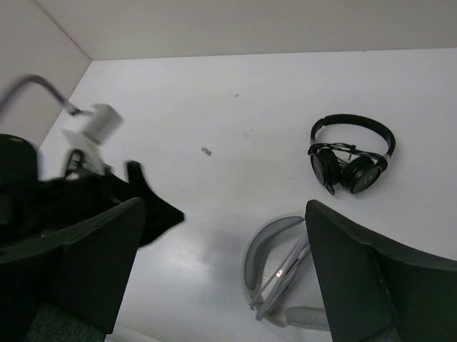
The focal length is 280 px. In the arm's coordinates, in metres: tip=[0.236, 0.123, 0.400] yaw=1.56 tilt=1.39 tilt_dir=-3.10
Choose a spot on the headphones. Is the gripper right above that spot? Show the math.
Headphones: at (358, 174)
Spot straight below the gripper: (300, 287)
Gap right in the picture ≈ 0.119 m
Gap up in the picture ≈ 0.164 m
Picture right, in the arm's axes = (cos(yaw), sin(yaw)) = (cos(1.56), sin(1.56)) = (0.011, 1.000)
Picture up, in the arm's axes = (-sin(yaw), cos(yaw)) = (-1.000, 0.011)
Move = gap right × picture right + gap up × picture up = 0.119 × (0.011, 1.000) + 0.164 × (-1.000, 0.011) = (-0.163, 0.121) m
Goal = tip + move = (0.236, 0.123) + (-0.163, 0.121) = (0.073, 0.244) m
Length of the move = √((-0.163)² + 0.121²) = 0.203 m
Lined up (within 0.02 m)? 0.203 ≥ 0.02, so no
